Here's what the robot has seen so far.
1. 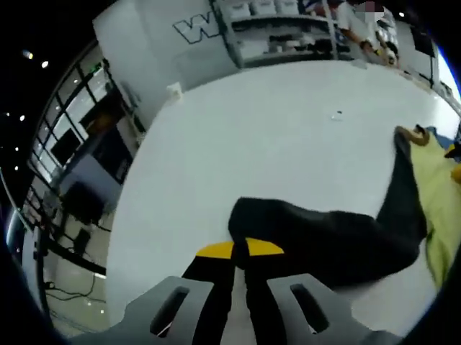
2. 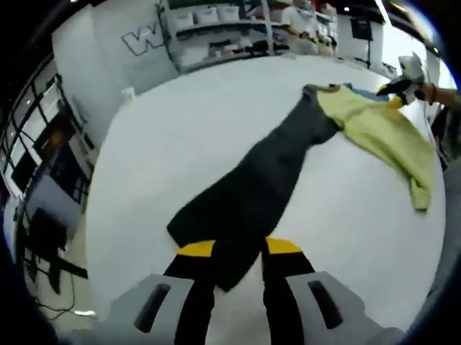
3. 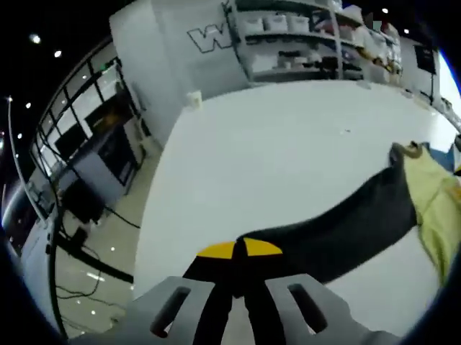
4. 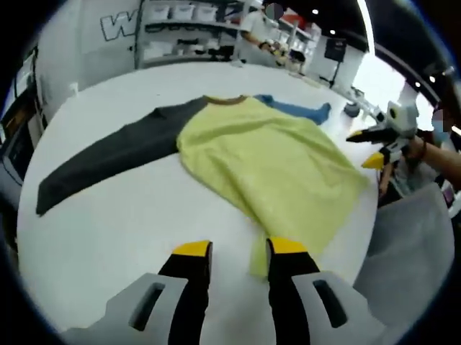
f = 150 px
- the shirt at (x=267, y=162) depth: 24.1 centimeters.
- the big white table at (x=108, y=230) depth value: 12.4 centimeters.
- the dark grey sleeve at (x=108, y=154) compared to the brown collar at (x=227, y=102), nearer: The dark grey sleeve.
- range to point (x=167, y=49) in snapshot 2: 160.6 centimeters.
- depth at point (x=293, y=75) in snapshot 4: 116.1 centimeters.
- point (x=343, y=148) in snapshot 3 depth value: 25.2 centimeters.
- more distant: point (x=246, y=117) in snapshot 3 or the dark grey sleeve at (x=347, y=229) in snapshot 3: Point (x=246, y=117) in snapshot 3.
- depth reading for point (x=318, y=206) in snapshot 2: 13.9 centimeters.
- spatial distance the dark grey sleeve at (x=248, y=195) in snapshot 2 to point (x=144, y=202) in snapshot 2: 13.4 centimeters.
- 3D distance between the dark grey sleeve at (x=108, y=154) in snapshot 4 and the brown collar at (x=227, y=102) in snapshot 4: 29.5 centimeters.
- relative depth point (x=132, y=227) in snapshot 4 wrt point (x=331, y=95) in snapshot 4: -88.1 centimeters.
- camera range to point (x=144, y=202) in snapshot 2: 17.2 centimeters.
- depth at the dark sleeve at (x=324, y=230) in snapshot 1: 11.5 centimeters.
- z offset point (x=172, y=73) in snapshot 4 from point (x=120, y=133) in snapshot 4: 33.6 centimeters.
